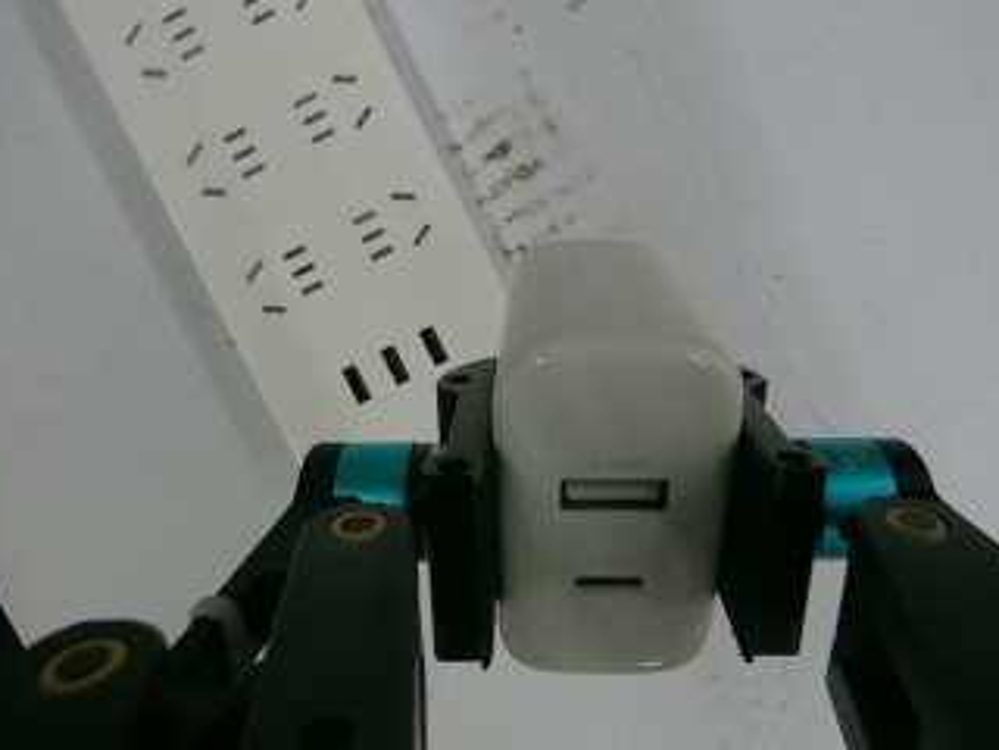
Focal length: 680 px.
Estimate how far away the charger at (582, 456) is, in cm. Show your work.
Real size ≈ 2.9 cm
Opposite edges: (497, 456), (728, 456)
Size in the image = 728 − 497 = 231 px
Distance from the camera = focal length × real size / size in the image = 680 × 2.9 / 231 = 8.5 cm
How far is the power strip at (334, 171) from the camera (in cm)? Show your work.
Real size ≈ 8.5 cm
Opposite edges: (187, 249), (422, 126)
Size in the image = √((422 − 187)² + (249 − 126)²) = 265 px
Distance from the camera = focal length × real size / size in the image = 680 × 8.5 / 265 = 21.8 cm
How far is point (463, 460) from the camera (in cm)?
8.2
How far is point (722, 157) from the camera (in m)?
0.25
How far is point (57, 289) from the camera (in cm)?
24.4
